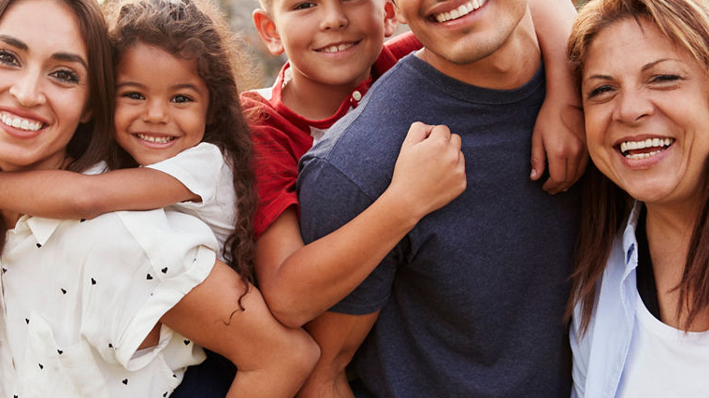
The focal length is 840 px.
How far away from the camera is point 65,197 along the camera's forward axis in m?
2.34

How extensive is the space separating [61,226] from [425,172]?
1.08m

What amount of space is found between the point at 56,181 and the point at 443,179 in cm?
113

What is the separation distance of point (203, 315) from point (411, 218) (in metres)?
0.66

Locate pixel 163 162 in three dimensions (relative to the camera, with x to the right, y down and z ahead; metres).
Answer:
(-0.59, -0.11, 2.52)

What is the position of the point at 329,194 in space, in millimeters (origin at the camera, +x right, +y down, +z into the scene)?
(-76, -13, 2537)

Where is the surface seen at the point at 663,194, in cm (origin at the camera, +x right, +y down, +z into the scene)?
(86, -1, 245)

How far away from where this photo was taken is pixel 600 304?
267 centimetres

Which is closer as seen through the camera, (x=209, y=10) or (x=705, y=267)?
(x=705, y=267)

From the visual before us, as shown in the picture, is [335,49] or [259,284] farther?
[335,49]

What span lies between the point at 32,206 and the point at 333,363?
1.05 metres

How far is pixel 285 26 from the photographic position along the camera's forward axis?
3.15 m

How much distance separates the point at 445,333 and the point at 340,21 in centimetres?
119

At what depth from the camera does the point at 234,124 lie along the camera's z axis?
278cm

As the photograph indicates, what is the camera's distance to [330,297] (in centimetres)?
243

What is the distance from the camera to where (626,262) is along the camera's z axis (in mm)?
2639

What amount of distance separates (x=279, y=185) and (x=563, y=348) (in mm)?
1049

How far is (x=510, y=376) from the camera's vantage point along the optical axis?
270 cm

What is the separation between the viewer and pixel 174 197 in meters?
2.47

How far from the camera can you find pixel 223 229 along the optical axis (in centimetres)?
262

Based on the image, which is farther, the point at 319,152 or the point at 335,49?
the point at 335,49
